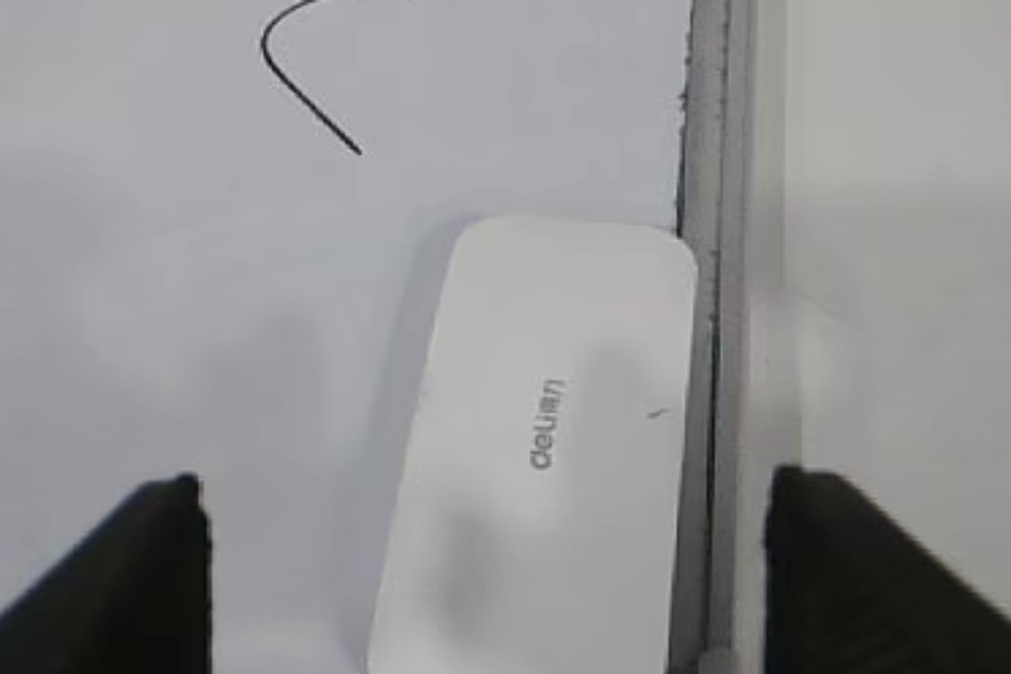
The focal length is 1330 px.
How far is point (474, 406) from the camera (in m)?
0.30
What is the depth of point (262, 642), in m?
0.30
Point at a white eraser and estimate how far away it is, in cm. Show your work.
Location: (542, 485)
Opposite edges: (402, 461), (678, 505)
Apparent size = √((678 - 402)² + (505 - 461)²) = 279 px
True size ≈ 6.0 cm
Depth = focal length · true size / apparent size = 1330 · 6.0 / 279 = 28.6 cm
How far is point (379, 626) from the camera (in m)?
0.27
